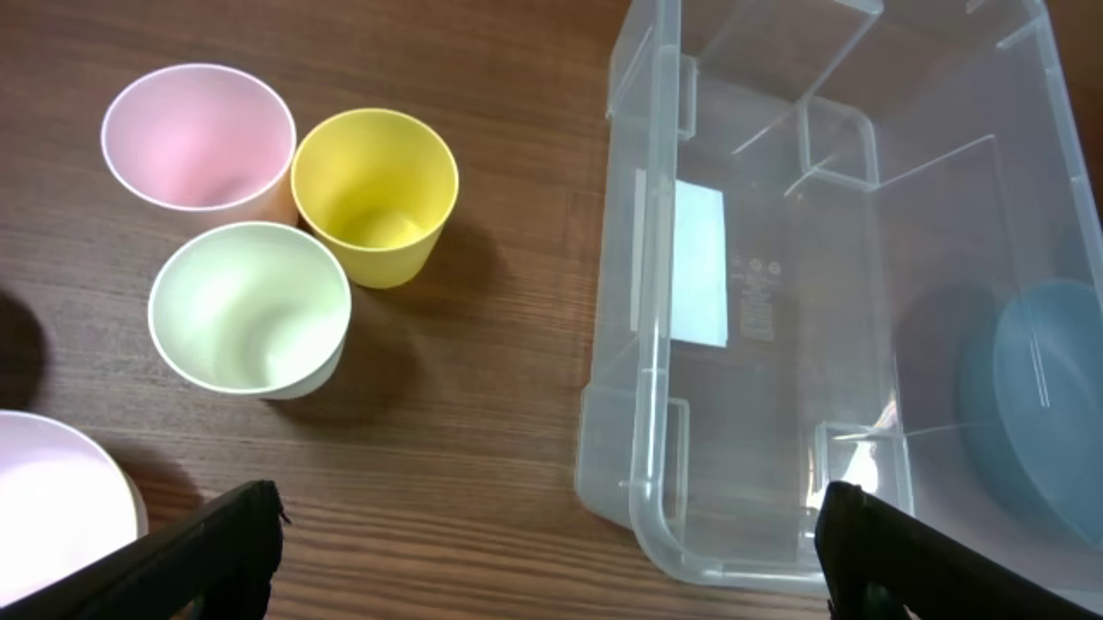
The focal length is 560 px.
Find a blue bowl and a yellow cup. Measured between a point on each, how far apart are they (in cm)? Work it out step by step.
Blue bowl: pixel (1031, 369), depth ≈ 32.6 cm
Yellow cup: pixel (373, 166), depth ≈ 30.9 cm
Gap across the image ≈ 39.8 cm
Depth gap = 32.6 - 30.9 = 1.7 cm
Total distance = sqrt(gap across the image^2 + depth gap^2) = sqrt(39.8^2 + 1.7^2) = 39.8 cm
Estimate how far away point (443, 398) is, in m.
0.324
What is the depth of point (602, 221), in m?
0.388
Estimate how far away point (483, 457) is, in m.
0.320
